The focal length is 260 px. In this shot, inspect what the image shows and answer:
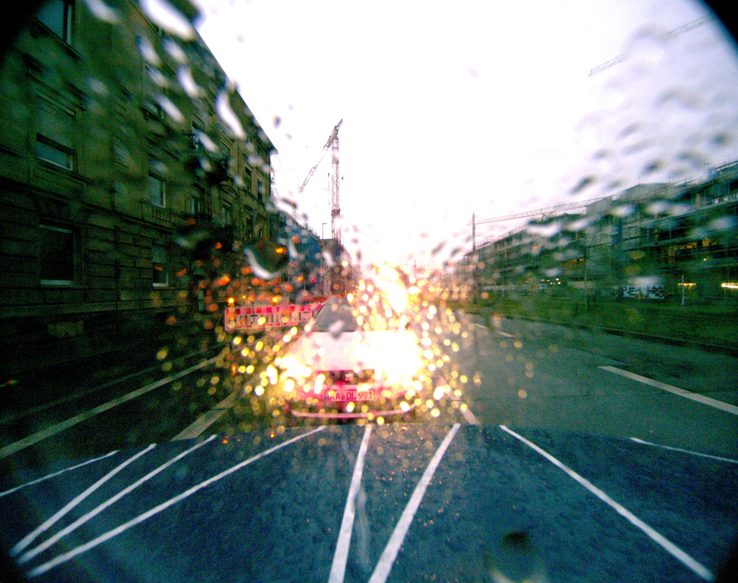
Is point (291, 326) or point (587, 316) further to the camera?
point (587, 316)

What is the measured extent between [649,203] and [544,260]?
27.5m

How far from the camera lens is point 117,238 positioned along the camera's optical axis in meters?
9.53

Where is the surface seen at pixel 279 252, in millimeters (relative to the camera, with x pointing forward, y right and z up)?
(26492, -9272, 4256)

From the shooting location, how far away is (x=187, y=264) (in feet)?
42.9

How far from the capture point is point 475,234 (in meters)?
27.5

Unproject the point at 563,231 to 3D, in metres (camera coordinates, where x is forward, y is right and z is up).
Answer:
(63.71, 47.54, 15.36)

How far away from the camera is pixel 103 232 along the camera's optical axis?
9.15 meters

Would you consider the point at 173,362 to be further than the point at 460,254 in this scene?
No

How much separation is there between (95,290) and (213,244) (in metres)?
5.94

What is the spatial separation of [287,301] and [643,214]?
60.5 m

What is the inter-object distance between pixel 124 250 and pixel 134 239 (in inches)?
26.8

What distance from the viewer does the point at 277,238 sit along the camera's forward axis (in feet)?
77.9

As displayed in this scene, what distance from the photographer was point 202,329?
1020cm

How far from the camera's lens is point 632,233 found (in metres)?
46.1

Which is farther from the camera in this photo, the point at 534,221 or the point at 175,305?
the point at 534,221

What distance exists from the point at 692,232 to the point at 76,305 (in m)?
64.1

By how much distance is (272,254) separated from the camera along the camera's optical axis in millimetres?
24270

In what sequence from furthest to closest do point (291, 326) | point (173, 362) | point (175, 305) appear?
point (175, 305)
point (291, 326)
point (173, 362)

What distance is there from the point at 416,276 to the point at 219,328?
2361 inches

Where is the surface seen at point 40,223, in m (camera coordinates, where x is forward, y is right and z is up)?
(7.48, -9.54, 2.06)

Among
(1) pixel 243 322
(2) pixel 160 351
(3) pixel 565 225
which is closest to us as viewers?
(2) pixel 160 351

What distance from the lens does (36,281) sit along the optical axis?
7371 mm
